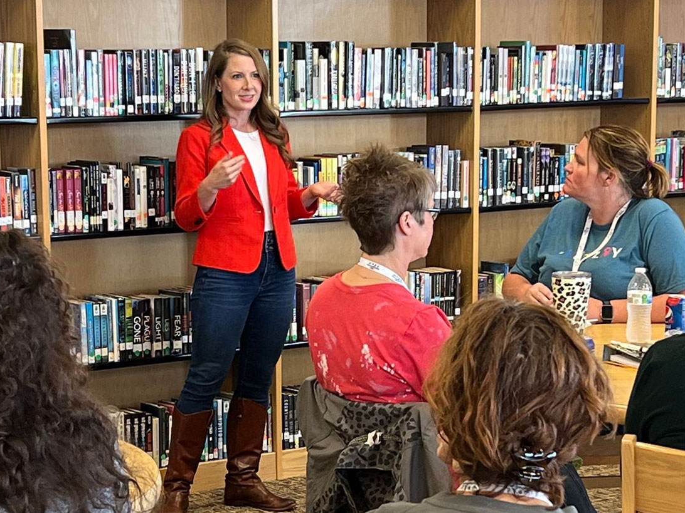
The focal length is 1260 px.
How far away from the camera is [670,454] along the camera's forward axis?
2184 mm

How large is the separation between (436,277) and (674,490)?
2.65m

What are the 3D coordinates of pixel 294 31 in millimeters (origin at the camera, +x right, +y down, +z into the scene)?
(-179, -837, 4680)

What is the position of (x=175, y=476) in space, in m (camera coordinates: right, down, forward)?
(-0.54, 0.72, 4.08)

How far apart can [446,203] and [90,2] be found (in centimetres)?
151

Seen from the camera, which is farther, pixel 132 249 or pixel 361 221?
pixel 132 249

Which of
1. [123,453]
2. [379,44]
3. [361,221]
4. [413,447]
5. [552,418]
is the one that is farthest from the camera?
[379,44]

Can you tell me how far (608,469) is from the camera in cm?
474

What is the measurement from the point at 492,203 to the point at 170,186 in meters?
1.34

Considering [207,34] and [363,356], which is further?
[207,34]

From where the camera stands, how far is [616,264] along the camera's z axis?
361 cm

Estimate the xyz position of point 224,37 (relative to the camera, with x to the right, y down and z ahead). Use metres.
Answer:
(-0.43, -0.79, 4.52)

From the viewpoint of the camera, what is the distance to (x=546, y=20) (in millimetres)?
5258

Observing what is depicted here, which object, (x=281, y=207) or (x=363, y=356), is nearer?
(x=363, y=356)

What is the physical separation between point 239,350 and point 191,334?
0.17m

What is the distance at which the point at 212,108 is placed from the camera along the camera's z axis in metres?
3.99

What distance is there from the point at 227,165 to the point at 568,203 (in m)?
1.03

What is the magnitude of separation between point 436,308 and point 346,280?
0.20m

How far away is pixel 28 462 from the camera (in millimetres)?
1638

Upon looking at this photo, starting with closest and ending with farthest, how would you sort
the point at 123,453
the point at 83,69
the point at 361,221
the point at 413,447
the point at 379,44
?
the point at 123,453 < the point at 413,447 < the point at 361,221 < the point at 83,69 < the point at 379,44

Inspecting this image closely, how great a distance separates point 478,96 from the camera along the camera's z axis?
4.76 meters

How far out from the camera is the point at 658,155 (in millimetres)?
5292

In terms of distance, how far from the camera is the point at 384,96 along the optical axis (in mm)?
4600
